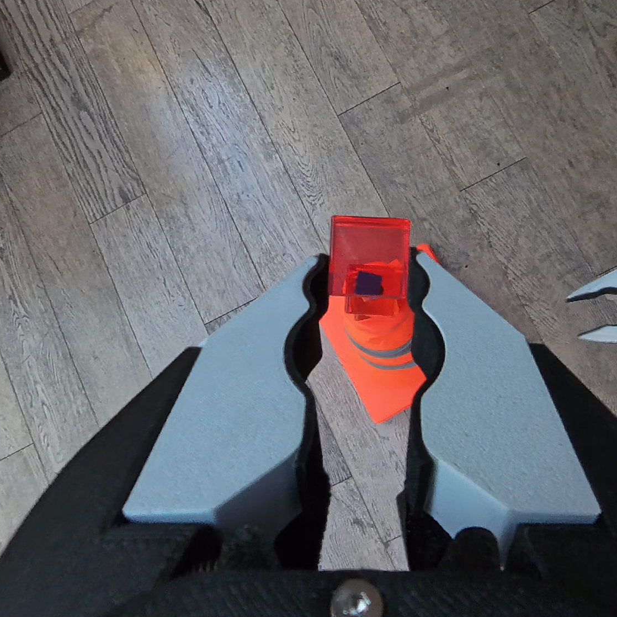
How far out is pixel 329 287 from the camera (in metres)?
0.136

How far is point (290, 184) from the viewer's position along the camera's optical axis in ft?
3.477

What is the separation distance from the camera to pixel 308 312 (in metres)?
0.106

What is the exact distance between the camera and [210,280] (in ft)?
3.584

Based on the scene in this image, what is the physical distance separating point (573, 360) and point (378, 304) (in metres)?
0.875

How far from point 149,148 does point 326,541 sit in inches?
39.81

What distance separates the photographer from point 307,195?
1048 mm

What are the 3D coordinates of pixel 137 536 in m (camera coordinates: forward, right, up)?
(0.066, -0.023, -0.031)

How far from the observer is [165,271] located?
112.2 cm

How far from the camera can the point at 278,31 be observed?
1.096 meters

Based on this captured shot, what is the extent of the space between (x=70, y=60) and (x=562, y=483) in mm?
1490

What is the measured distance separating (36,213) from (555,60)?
4.283ft

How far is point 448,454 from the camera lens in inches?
2.74

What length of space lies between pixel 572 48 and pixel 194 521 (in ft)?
3.989

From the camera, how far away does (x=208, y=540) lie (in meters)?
0.067

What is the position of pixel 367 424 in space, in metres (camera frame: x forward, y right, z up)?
(0.974, 0.136, -0.255)

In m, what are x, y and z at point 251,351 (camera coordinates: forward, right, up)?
(0.096, -0.011, -0.009)

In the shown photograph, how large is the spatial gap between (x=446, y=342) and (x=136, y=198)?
46.66 inches
